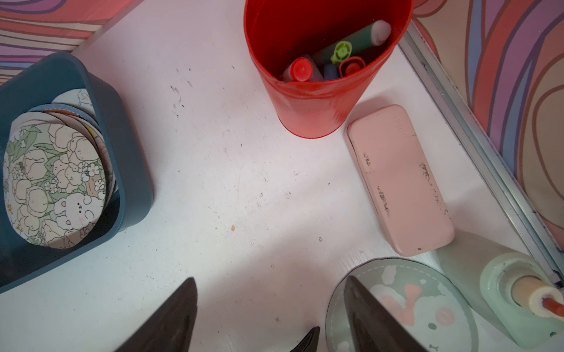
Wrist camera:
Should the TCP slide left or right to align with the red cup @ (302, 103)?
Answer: right
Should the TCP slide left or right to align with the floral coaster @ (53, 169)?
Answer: left
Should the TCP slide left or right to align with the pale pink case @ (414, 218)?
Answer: right
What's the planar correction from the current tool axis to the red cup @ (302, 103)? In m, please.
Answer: 0.022 right, then 0.066 up
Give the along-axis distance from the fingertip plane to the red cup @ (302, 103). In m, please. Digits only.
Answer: 0.099
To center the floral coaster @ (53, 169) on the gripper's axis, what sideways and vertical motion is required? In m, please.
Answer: 0.337 left, then 0.039 down
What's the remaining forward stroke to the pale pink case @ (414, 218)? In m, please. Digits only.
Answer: 0.125
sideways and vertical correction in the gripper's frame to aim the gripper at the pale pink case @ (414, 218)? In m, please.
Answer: 0.164 right, then 0.057 down
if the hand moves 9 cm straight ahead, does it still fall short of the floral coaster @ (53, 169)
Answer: yes
